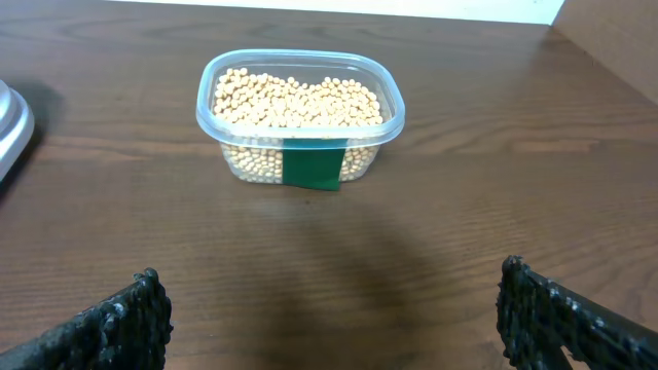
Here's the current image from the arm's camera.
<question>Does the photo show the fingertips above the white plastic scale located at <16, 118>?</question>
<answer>No.</answer>
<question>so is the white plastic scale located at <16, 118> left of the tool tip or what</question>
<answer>yes</answer>
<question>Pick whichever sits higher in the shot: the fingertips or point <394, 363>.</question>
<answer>In the shot, the fingertips appear higher than point <394, 363>.</answer>
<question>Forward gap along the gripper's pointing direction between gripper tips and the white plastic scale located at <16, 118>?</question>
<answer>Looks like 0.199 meters.</answer>
